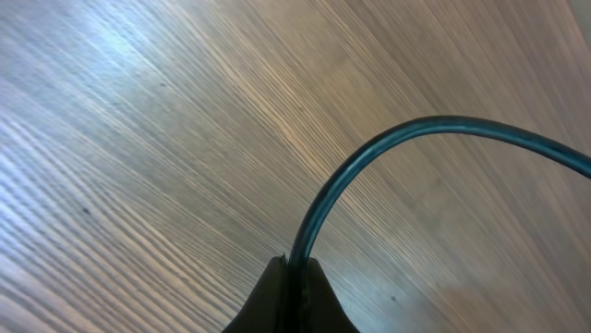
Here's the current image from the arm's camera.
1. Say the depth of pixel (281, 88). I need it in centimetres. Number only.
25.4
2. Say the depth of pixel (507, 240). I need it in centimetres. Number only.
36.8
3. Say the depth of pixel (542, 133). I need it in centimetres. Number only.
37.1
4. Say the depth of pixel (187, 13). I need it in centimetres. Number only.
22.5
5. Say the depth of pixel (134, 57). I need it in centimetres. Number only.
21.6
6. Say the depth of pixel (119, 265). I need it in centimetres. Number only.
22.6
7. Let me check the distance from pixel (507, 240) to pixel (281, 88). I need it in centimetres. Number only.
33.7
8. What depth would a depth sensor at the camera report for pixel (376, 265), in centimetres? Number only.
30.5
